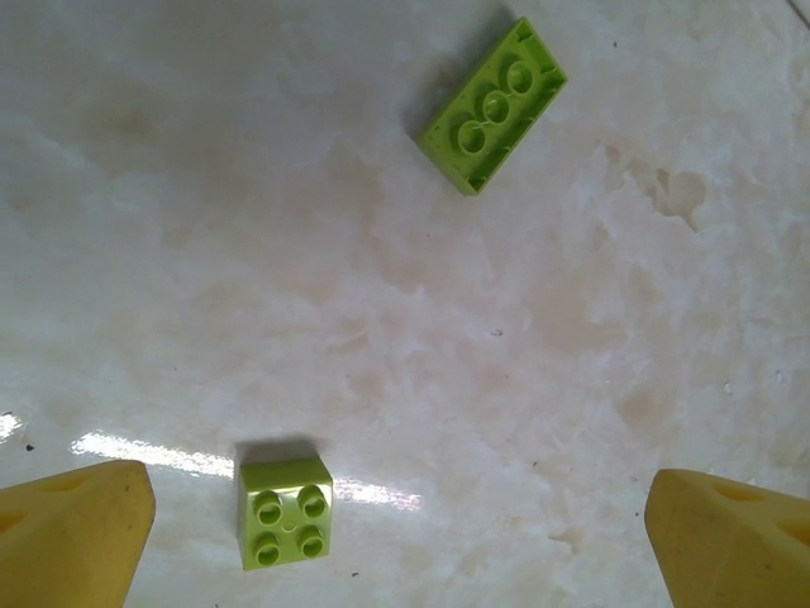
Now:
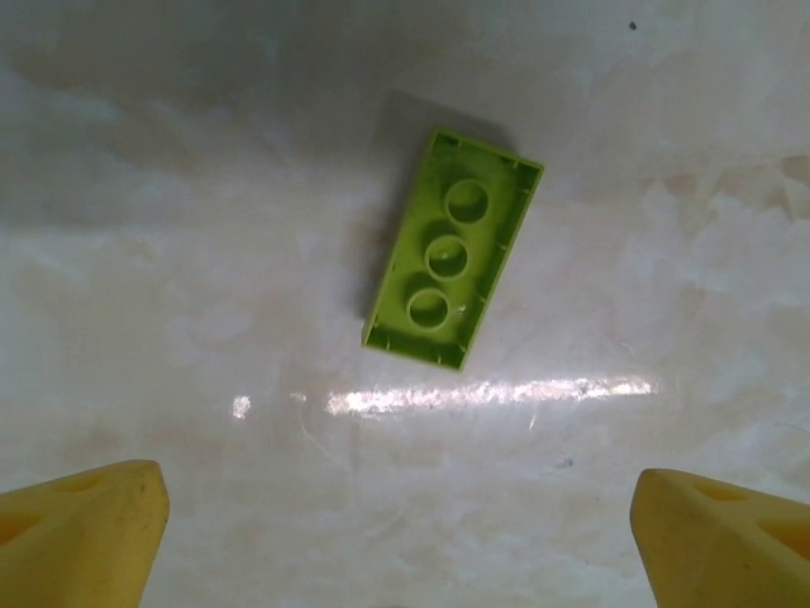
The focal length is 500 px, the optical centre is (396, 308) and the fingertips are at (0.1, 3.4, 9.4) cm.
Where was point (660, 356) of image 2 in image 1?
[574, 269]
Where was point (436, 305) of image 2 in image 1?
[476, 138]
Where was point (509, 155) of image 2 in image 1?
[554, 60]
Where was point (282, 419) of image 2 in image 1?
[313, 191]
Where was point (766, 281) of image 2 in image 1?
[636, 244]
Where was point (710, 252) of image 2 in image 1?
[615, 207]
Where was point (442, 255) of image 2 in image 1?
[490, 107]
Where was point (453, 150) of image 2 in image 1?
[518, 44]
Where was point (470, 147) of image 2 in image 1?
[534, 44]
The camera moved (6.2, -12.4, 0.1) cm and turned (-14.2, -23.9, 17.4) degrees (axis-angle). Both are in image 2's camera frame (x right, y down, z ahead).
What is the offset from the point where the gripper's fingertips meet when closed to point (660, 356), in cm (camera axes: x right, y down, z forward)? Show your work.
Match in image 1: (574, 269)
Lens distortion: small
Corrected for the turn = (574, 269) rotated by (14.2, 23.9, -17.4) degrees = (843, -7)
Disparity in y = -7 - 356 = -363 px
Pixels from centre = -7 - 308 = -315 px
Depth = (focal length * move down - pixels from centre * move ahead) / disparity = (500 * (-12.4) - (-315) * 0.1) / (-363) = (-6200 - (-31.5)) / (-363) = -6168.5 / (-363) = 17.0 cm
Right of the camera = (x - centre x) * depth / focal length = (660 - 396) * 17.0 / 500 = 9.0 cm
Down from the camera = (y - centre y) * depth / focal length = (356 - 308) * 17.0 / 500 = 1.6 cm
From the fingertips = (right, down, depth) - fingertips = (9.0, 1.6, 17.0) - (0.1, 3.4, 9.4) = (8.9, -1.8, 7.6) cm
If I closed now, would that point be between the fingertips? no
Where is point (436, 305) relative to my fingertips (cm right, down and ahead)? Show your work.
Match in image 1: (476, 138)
Lens distortion: small
Corrected for the turn = (476, 138) rotated by (14.2, 23.9, -17.4) degrees = (648, -120)
Disparity in y = -120 - 305 = -425 px
Pixels from centre = -120 - 308 = -428 px
Depth = (focal length * move down - pixels from centre * move ahead) / disparity = (500 * (-12.4) - (-428) * 0.1) / (-425) = (-6200 - (-42.8)) / (-425) = -6157.2 / (-425) = 14.5 cm
Right of the camera = (x - centre x) * depth / focal length = (436 - 396) * 14.5 / 500 = 1.2 cm
Down from the camera = (y - centre y) * depth / focal length = (305 - 308) * 14.5 / 500 = -0.1 cm
From the fingertips = (right, down, depth) - fingertips = (1.2, -0.1, 14.5) - (0.1, 3.4, 9.4) = (1.1, -3.5, 5.1) cm
If I closed now, would that point be between the fingertips? no
